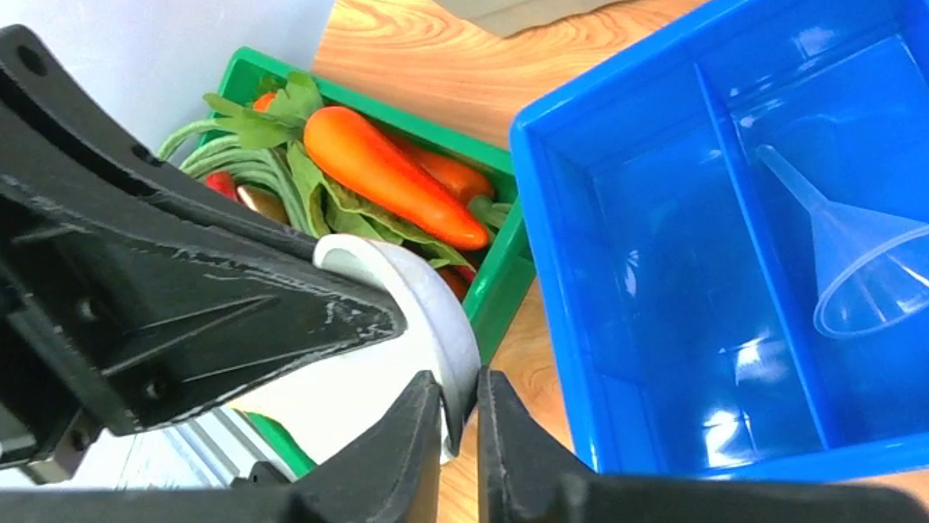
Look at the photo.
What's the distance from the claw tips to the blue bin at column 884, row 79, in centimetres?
27.5
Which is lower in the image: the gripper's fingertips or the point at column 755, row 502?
the point at column 755, row 502
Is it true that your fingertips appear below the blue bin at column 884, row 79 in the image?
yes
